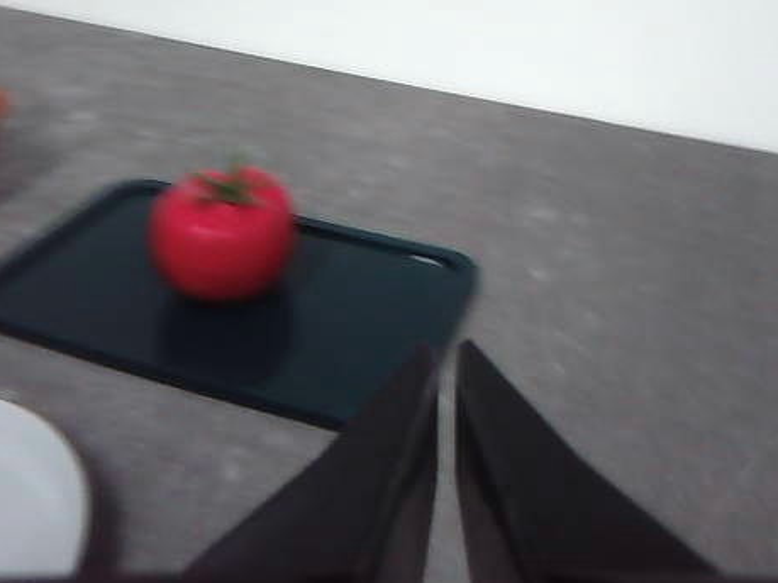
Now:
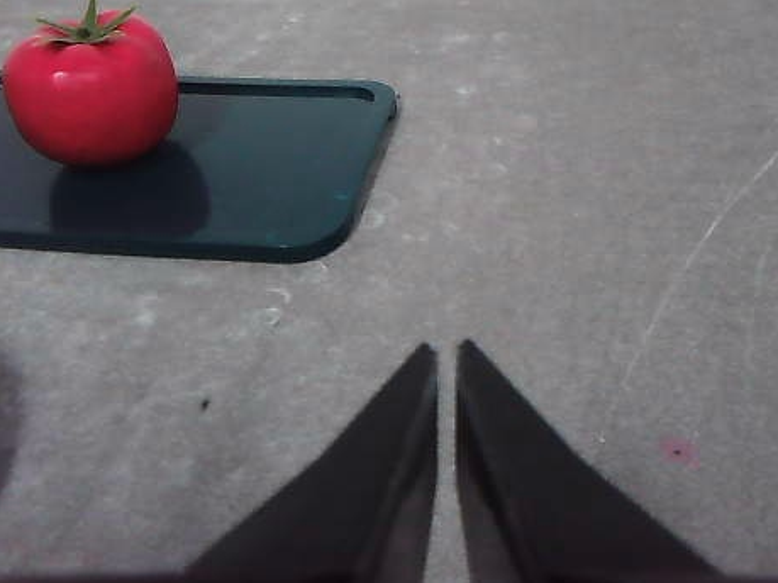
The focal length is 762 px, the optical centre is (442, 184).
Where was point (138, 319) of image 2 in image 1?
[225, 472]
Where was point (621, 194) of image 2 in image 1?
[665, 423]
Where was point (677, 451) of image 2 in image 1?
out of view
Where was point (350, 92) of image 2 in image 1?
[435, 259]
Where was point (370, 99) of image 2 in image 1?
[452, 269]
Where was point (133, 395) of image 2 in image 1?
hidden
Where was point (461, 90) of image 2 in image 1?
[535, 273]
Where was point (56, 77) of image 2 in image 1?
[196, 230]
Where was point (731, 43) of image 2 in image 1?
out of view
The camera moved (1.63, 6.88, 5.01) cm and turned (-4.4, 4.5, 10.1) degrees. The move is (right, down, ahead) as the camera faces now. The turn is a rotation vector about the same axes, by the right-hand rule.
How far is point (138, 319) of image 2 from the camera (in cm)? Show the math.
In image 1: (225, 472)
Lens distortion: small
With the camera's turn undone = (225, 472) rotated by (4.4, -4.5, -10.1) degrees = (215, 451)
Parallax in y = 451 − 319 = 132 px
Pixels from centre = 451 − 184 = 267 px
Depth = (focal length × move down − pixels from centre × move ahead) ÷ parallax = (762 × 6.88 − 267 × 5.01) ÷ 132 = (5242.56 − 1337.67) ÷ 132 = 3904.89 ÷ 132 = 29.6 cm
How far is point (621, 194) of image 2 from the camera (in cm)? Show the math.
In image 1: (665, 423)
Lens distortion: small
With the camera's turn undone = (665, 423) rotated by (4.4, -4.5, -10.1) degrees = (630, 320)
Parallax in y = 320 − 194 = 126 px
Pixels from centre = 320 − 184 = 136 px
Depth = (focal length × move down − pixels from centre × move ahead) ÷ parallax = (762 × 6.88 − 136 × 5.01) ÷ 126 = (5242.56 − 681.36) ÷ 126 = 4561.2 ÷ 126 = 36.2 cm
